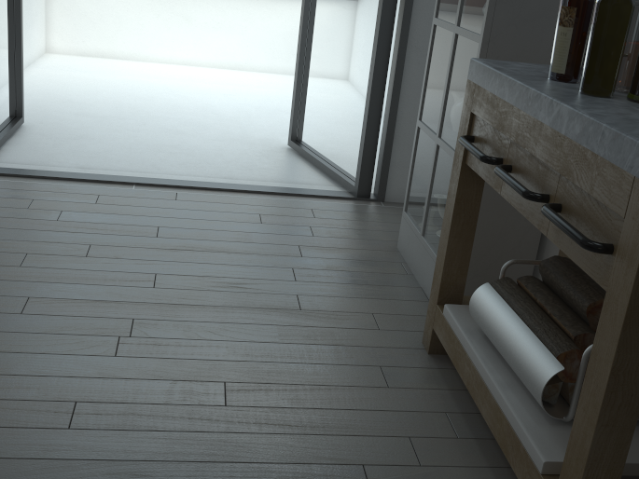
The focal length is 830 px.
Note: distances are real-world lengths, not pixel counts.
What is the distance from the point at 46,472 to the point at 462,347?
1182mm

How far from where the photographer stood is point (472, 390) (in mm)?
2304

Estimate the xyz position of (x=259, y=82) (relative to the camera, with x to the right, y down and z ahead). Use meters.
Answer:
(-0.53, -1.40, 7.38)

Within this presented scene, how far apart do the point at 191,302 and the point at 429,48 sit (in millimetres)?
1423

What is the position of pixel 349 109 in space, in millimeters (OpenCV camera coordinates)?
(776, -3384, 21534)

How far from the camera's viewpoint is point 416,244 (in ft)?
11.1

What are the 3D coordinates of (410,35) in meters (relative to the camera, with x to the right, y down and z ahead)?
(0.45, -1.00, 4.05)

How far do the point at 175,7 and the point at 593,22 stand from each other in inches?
244

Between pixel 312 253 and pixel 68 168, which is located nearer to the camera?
pixel 312 253

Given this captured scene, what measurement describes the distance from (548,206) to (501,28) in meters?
1.13

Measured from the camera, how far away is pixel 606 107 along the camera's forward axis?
1856 mm

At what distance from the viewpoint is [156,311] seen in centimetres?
281

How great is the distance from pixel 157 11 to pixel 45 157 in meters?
3.61

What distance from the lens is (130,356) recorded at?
251cm

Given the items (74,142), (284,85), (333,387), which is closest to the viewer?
(333,387)

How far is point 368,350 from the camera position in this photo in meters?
2.72

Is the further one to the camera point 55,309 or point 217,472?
point 55,309

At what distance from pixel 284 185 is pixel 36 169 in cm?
127

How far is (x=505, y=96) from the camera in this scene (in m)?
2.20

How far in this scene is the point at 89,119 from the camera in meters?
5.33

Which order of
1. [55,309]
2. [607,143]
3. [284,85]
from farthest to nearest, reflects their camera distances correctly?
[284,85] → [55,309] → [607,143]

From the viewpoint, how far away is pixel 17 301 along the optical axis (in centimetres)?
277

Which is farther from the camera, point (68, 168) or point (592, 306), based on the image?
point (68, 168)
